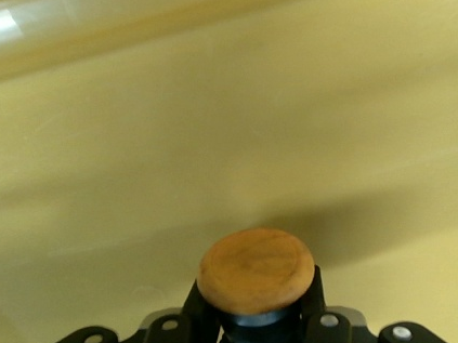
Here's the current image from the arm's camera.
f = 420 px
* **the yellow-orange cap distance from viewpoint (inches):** 5.2
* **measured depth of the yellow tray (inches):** 5.9
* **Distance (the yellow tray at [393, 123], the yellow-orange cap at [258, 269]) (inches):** 2.7
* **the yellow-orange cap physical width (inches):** 1.5
